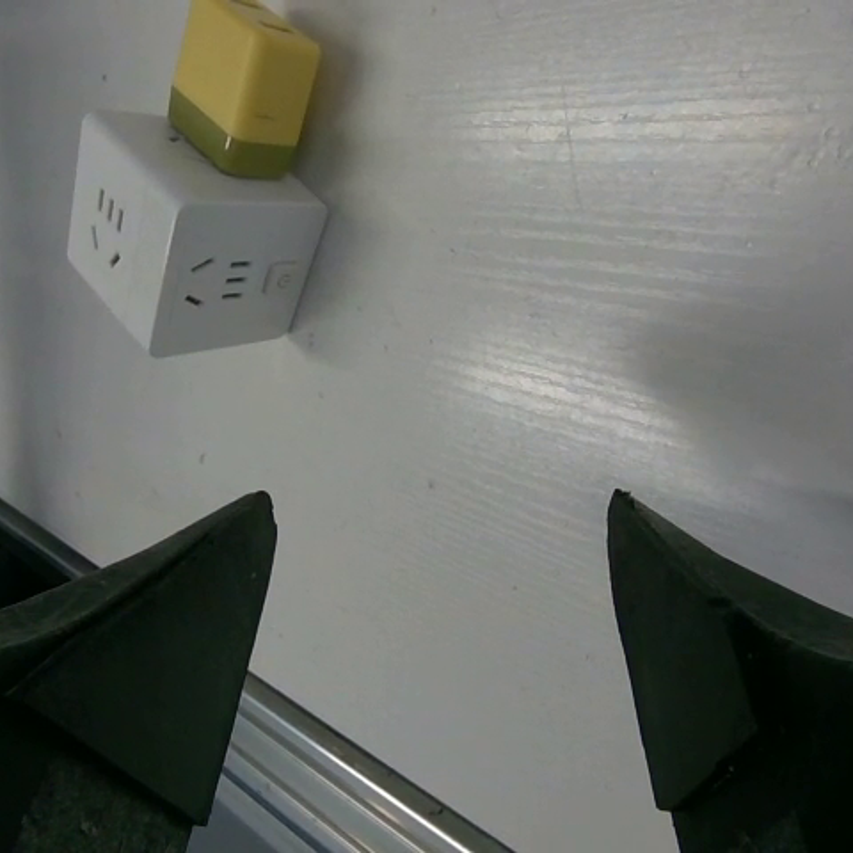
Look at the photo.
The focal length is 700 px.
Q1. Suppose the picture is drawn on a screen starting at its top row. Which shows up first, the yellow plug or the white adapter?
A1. The yellow plug.

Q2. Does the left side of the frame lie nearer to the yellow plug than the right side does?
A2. Yes.

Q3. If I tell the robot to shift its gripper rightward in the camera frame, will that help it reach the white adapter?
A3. No.

